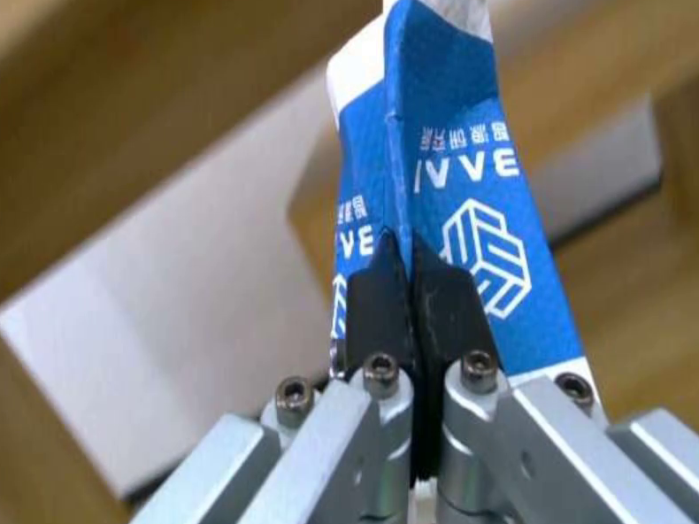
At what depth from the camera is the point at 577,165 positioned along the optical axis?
1.006 metres

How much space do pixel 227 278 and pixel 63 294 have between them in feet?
1.475

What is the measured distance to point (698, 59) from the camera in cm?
43.9

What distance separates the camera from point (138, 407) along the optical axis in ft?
4.173

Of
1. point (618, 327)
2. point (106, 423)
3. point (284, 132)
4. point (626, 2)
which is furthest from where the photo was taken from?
point (106, 423)

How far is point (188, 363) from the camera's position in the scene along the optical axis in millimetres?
1213

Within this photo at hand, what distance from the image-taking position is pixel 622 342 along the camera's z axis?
2.165 ft

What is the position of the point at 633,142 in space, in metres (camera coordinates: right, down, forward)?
(0.647, -0.203, 0.951)

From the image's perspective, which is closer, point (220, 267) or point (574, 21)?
point (574, 21)

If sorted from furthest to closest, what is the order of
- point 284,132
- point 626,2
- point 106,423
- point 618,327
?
point 106,423 > point 284,132 > point 618,327 > point 626,2

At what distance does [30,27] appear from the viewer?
0.325 metres

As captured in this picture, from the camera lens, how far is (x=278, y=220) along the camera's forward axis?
1055 millimetres

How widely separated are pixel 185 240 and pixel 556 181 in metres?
0.918

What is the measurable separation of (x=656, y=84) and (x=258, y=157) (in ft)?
2.583

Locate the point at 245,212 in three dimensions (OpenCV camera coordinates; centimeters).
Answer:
(-25.1, -9.1, 106.1)

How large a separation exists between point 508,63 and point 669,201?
601 mm

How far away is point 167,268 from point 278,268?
0.944 feet

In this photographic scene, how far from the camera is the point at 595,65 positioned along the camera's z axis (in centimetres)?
44.7

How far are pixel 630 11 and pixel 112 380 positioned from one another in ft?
4.383

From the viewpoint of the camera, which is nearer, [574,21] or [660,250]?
[574,21]

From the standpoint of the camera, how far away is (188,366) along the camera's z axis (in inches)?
47.86

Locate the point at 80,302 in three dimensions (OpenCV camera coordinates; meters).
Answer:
(-0.714, 0.080, 1.169)

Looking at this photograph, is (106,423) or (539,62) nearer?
(539,62)
